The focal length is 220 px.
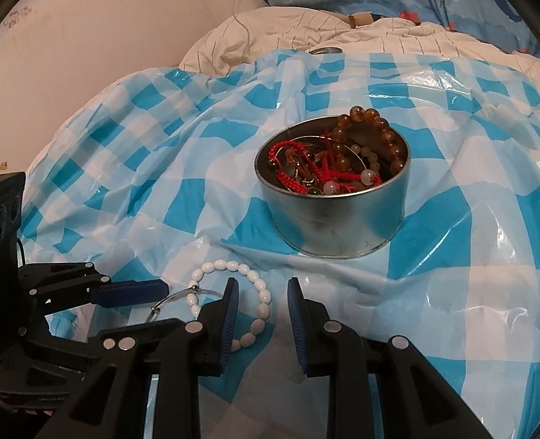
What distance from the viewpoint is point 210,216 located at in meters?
0.19

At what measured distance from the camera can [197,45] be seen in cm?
60.5

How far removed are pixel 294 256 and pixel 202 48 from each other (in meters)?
0.76

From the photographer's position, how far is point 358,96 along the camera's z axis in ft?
0.81

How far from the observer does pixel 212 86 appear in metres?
0.47

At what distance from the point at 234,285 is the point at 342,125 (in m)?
0.13

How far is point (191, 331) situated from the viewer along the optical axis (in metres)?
0.07

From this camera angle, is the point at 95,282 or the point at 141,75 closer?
the point at 95,282

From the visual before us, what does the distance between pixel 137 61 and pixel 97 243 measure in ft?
2.57

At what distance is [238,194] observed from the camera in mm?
189

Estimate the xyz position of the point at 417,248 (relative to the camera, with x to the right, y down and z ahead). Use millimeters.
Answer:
(80, 14, 101)

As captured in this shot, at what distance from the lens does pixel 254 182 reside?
0.632ft

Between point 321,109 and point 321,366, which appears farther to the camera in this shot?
point 321,109

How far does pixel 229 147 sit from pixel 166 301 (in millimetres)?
163

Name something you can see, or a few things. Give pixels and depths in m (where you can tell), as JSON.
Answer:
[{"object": "bangle", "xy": [176, 296]}, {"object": "round metal tin", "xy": [335, 219], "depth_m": 0.107}, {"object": "wall", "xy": [62, 41]}]

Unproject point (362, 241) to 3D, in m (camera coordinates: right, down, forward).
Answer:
(0.052, 0.012, 0.117)

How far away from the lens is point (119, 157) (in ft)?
1.02

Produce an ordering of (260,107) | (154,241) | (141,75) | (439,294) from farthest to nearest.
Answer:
(141,75), (260,107), (154,241), (439,294)
